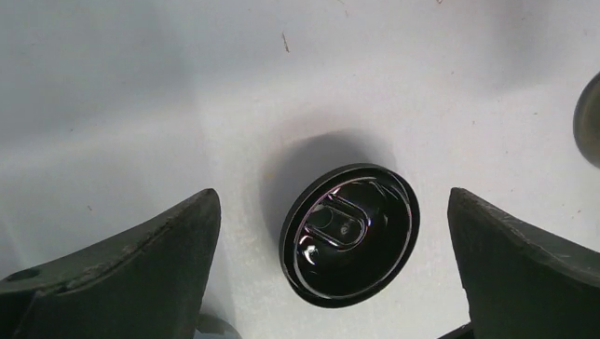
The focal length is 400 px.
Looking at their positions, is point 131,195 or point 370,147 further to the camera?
point 370,147

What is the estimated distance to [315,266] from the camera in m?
0.24

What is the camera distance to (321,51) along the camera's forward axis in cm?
22.3

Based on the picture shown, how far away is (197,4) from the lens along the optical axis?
0.20m

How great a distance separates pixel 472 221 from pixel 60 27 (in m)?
0.19

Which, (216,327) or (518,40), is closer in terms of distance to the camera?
(216,327)

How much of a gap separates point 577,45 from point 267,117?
0.25 meters

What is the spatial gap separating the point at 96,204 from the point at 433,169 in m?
0.20

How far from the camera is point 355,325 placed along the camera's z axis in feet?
0.91

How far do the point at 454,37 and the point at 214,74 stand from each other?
15.4cm

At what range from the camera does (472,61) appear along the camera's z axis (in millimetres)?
258

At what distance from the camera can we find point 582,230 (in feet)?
1.13

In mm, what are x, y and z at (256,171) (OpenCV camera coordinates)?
(-24, 1, 227)

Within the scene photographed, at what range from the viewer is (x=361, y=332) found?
0.920ft

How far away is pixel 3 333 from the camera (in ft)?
0.19

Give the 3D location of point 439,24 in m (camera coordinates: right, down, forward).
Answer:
(0.089, -0.092, 0.243)

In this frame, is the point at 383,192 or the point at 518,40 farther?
the point at 518,40

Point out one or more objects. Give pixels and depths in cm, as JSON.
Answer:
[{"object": "loose black lid", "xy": [350, 234], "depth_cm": 24.9}]
